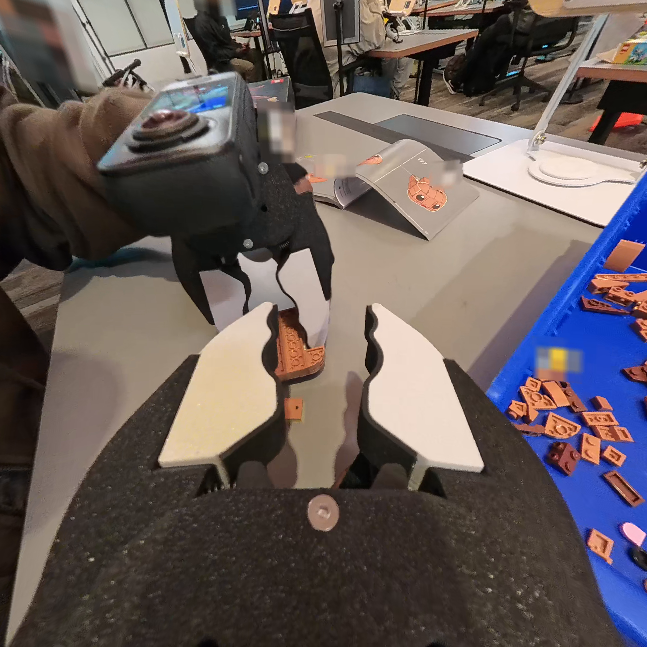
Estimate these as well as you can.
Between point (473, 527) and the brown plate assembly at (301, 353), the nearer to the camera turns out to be point (473, 527).
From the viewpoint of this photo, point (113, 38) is 181 inches away.
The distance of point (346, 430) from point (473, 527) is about 6 inches.
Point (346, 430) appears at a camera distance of 7 inches.
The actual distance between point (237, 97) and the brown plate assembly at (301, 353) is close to 6 inches.
